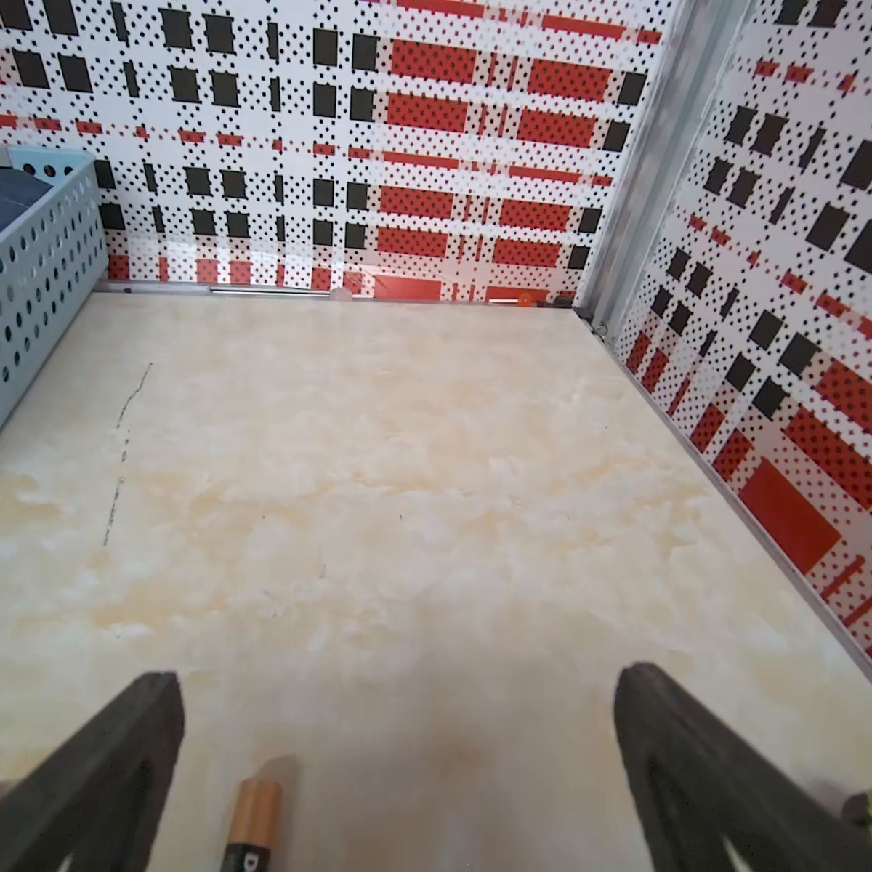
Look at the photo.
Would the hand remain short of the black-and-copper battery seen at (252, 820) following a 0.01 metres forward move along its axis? Yes
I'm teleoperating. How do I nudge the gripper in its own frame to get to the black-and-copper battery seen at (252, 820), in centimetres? Go 4.5 centimetres to the left, 8.2 centimetres down and 2.3 centimetres forward.
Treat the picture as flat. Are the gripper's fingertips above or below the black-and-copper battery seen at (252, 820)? In the picture, the gripper's fingertips are above the black-and-copper battery seen at (252, 820).
